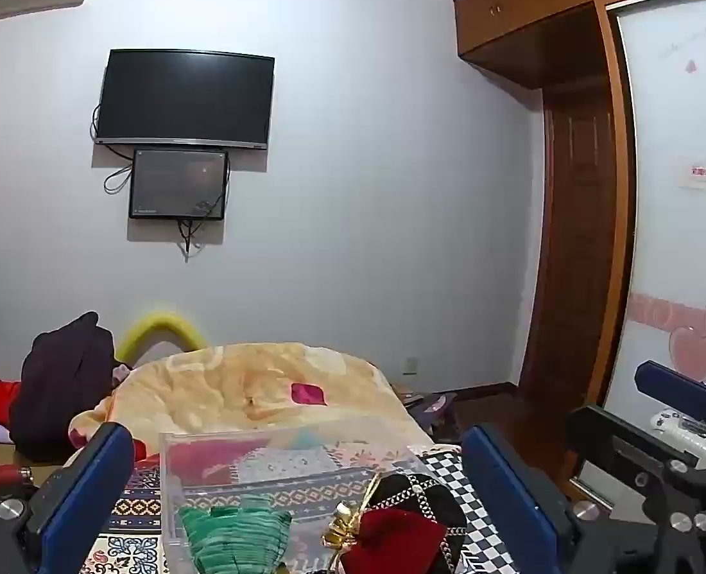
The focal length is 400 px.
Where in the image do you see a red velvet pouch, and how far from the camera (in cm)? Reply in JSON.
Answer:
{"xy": [392, 560], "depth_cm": 24.0}

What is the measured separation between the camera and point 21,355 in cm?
127.8

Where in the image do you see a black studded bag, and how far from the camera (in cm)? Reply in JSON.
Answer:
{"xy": [418, 509], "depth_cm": 28.5}

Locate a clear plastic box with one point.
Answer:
[280,470]

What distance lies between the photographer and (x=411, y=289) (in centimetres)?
206.4

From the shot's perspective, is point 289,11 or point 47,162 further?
point 289,11

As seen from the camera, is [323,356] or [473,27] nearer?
[323,356]

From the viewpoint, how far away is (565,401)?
6.839 ft

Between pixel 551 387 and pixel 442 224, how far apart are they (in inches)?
48.25

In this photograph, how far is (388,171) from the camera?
1903 mm

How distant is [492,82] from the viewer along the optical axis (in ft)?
6.953

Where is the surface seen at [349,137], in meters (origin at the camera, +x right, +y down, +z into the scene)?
(-0.002, -0.710, 1.791)

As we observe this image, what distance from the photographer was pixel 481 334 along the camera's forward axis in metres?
2.343

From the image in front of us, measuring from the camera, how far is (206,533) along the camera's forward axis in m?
0.222

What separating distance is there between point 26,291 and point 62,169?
0.554 meters

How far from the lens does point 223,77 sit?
1443 millimetres

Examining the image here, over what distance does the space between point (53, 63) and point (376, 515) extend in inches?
78.02

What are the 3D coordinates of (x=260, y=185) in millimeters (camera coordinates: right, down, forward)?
(-393, -449, 1656)

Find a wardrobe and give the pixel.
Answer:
(697, 188)

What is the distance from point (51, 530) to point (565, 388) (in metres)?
2.510

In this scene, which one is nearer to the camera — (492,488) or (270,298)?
(492,488)

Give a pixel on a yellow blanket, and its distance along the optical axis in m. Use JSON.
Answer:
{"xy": [260, 387], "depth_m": 0.902}
